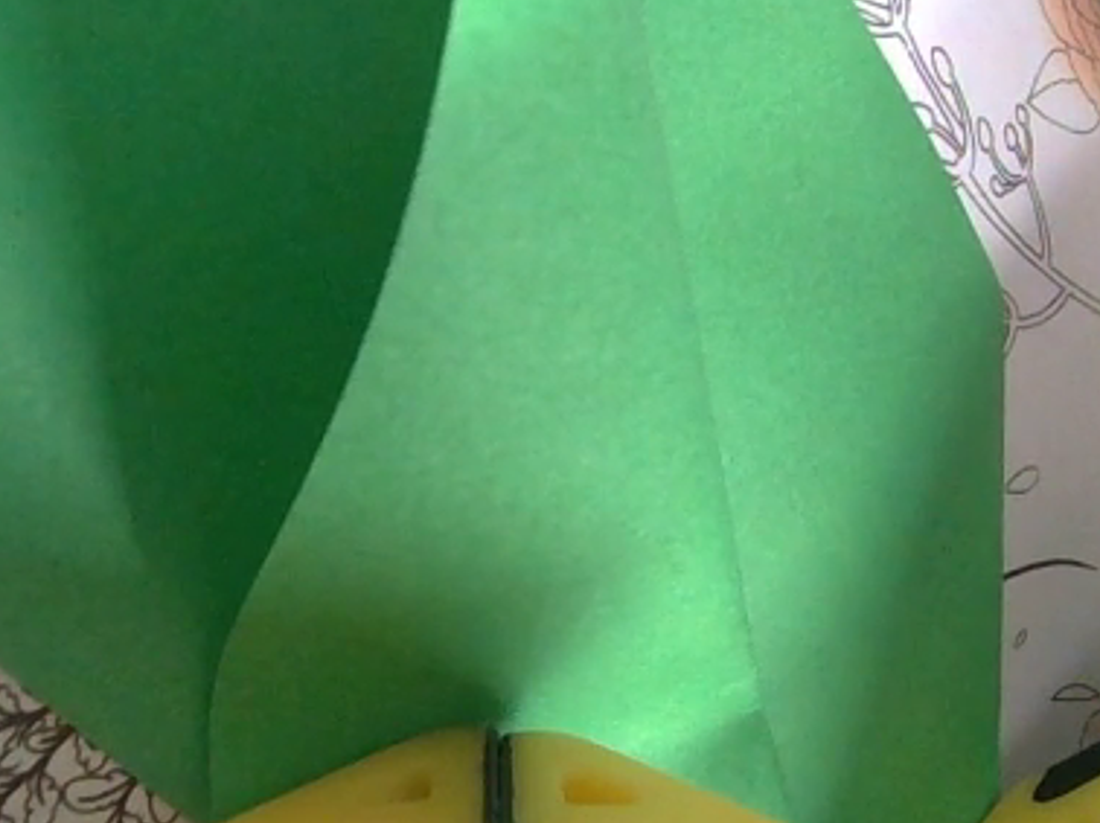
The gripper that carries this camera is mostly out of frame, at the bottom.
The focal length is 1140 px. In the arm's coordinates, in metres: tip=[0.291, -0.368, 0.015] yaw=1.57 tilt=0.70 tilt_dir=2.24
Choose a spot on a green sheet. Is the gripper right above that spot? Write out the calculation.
Green sheet: pixel (330, 228)
Going straight down, the gripper lands at: (478, 778)
Gap right in the picture ~ -0.017 m
Gap up in the picture ~ 0.045 m
Picture right, in the arm's axes = (cos(yaw), sin(yaw)) = (cos(1.57), sin(1.57)) = (0.001, 1.000)
Picture up, in the arm's axes = (-sin(yaw), cos(yaw)) = (-1.000, 0.001)
Move = gap right * picture right + gap up * picture up = -0.017 * (0.001, 1.000) + 0.045 * (-1.000, 0.001) = (-0.045, -0.017) m
Goal = tip + move = (0.291, -0.368) + (-0.045, -0.017) = (0.246, -0.385) m
Length of the move = sqrt((-0.045)**2 + (-0.017)**2) = 0.048 m
Lined up (within 0.02 m)? 0.048 >= 0.02, so no
